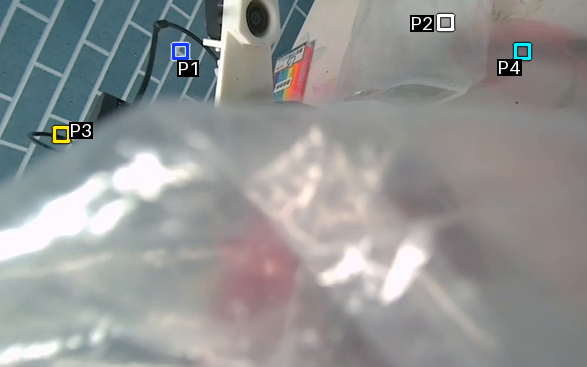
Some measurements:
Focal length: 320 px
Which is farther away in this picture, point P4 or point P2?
Point P2
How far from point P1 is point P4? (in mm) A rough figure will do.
571 mm
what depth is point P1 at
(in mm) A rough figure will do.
650 mm
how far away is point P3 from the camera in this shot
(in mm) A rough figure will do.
601 mm
